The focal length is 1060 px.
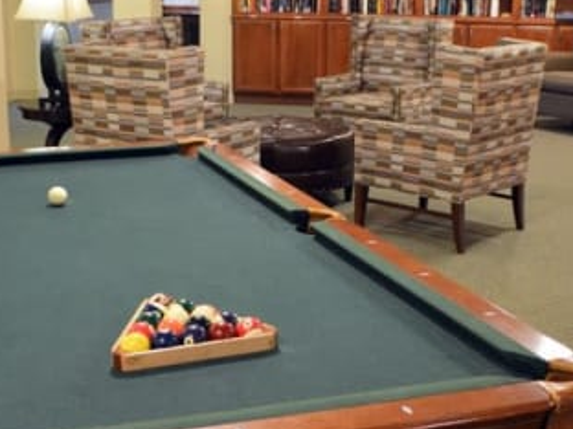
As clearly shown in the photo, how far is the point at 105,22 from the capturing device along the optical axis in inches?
294

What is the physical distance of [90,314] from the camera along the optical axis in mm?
2254

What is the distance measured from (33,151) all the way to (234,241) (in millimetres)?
1446

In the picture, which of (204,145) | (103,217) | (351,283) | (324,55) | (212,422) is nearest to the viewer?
(212,422)

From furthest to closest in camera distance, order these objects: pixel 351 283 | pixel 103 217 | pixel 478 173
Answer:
pixel 478 173
pixel 103 217
pixel 351 283

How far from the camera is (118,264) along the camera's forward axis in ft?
8.64

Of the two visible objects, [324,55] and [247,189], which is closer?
[247,189]

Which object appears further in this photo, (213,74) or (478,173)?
(213,74)

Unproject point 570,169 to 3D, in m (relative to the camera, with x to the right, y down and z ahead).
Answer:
(2.11, -0.33, 8.10)

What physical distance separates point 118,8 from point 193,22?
5.85m

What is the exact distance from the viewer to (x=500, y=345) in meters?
2.00

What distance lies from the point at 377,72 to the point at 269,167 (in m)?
2.37

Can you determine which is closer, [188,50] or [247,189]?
[247,189]

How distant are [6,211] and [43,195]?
248 millimetres

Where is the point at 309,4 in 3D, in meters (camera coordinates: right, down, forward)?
(0.24, -2.22, 11.40)

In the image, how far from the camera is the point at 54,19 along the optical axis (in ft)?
22.0

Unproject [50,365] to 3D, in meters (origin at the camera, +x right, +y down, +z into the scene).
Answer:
(-0.45, 0.29, 1.98)

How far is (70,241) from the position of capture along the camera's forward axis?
2.86 metres

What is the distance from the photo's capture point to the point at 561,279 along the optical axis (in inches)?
209

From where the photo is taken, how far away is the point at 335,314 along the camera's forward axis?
227cm

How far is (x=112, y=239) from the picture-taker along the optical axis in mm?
2854

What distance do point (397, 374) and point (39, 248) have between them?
3.97 feet

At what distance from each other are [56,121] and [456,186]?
10.2 ft
